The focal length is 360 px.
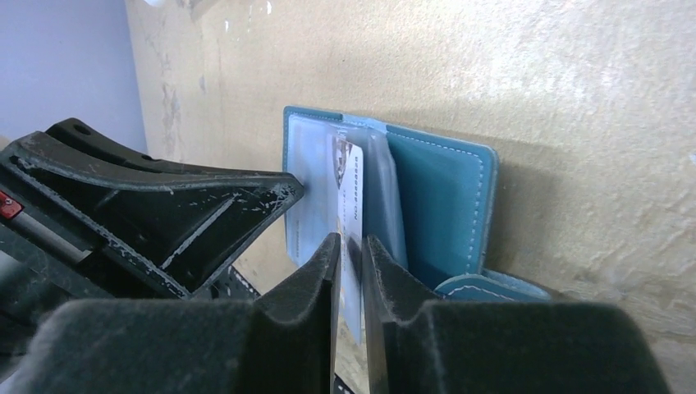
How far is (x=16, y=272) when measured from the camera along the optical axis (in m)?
0.15

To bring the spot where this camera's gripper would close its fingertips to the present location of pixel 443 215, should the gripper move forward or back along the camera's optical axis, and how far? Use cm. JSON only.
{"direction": "back", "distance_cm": 2.0}

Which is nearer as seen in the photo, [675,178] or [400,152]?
[675,178]

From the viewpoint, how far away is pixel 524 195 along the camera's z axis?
118mm

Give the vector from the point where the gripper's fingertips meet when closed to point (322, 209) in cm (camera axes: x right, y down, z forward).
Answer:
(-1.4, -1.2, 3.1)

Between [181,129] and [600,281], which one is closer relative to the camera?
[600,281]

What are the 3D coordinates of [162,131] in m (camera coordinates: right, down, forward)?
(-0.273, -0.102, 0.504)

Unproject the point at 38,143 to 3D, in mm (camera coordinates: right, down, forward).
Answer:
(-131, -25, 146)

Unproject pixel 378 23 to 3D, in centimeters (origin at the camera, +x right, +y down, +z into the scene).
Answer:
(1.0, -7.8, 15.4)

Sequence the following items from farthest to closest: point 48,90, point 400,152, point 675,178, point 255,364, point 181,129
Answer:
point 48,90 > point 181,129 > point 400,152 > point 675,178 > point 255,364

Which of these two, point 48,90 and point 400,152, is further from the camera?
point 48,90

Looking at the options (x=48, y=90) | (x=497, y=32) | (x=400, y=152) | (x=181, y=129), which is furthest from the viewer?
(x=48, y=90)

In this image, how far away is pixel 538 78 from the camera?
10.8 cm

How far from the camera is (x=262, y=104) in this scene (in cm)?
25.2

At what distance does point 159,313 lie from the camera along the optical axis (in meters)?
0.03

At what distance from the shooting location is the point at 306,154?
190 mm

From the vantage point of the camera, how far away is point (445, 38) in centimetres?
13.0

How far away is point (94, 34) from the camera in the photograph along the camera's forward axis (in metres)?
0.56

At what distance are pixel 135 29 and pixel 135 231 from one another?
0.50 meters

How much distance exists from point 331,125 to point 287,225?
88 millimetres

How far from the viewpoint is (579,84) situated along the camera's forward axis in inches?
3.92

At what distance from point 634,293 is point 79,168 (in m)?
0.20

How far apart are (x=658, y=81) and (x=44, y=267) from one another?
21.9cm

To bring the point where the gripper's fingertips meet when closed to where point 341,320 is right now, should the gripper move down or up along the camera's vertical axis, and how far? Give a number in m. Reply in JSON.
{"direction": "down", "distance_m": 0.059}

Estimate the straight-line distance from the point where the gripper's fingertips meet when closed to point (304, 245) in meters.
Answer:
0.07

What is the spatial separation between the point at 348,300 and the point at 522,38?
0.386ft

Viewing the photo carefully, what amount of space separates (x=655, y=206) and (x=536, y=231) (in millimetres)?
33
